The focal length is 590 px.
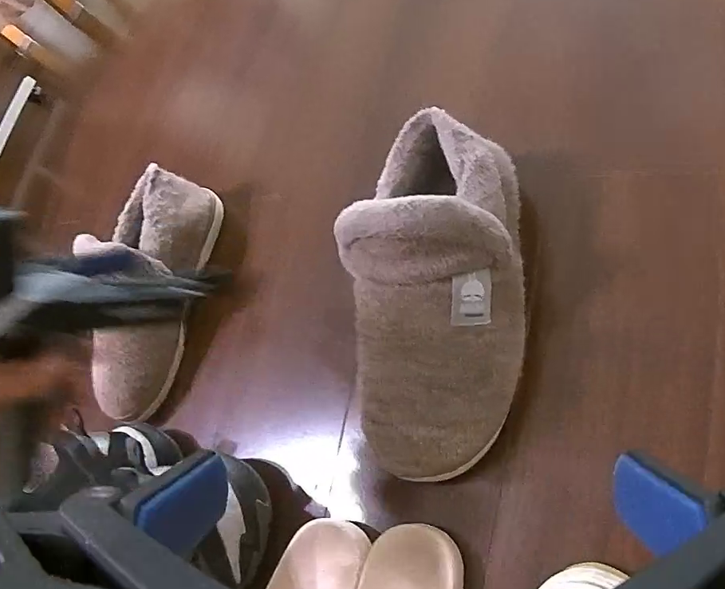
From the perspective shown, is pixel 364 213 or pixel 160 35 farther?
pixel 160 35

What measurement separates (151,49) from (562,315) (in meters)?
0.879

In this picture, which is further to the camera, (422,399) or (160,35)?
(160,35)

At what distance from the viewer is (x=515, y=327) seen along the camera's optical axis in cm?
39.4

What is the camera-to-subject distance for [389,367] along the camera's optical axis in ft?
1.364

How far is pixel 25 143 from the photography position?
3.752 ft

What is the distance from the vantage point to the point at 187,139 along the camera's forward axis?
29.89 inches

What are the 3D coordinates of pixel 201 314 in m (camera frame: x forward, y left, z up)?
(0.617, 0.171, -0.020)

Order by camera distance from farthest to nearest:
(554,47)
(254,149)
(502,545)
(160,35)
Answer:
(160,35)
(254,149)
(554,47)
(502,545)

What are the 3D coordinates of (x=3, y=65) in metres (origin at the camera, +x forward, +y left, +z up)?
(1.617, 1.210, 0.760)

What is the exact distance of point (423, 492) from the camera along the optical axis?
42.5cm

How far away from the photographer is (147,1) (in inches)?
42.35

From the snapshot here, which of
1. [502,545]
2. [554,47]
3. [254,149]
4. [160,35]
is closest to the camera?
[502,545]

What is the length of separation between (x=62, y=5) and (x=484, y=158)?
1.437 m

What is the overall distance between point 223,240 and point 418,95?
10.15 inches

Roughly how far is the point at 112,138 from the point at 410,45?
0.540m

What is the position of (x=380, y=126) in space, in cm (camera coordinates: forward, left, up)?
(58.3, -1.7, 16.9)

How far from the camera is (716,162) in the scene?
0.395m

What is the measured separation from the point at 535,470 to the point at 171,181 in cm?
45.7

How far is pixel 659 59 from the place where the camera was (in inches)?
17.73

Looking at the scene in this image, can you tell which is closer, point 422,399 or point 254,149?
point 422,399

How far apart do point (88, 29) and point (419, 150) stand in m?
1.190

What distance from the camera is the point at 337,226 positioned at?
0.426 m
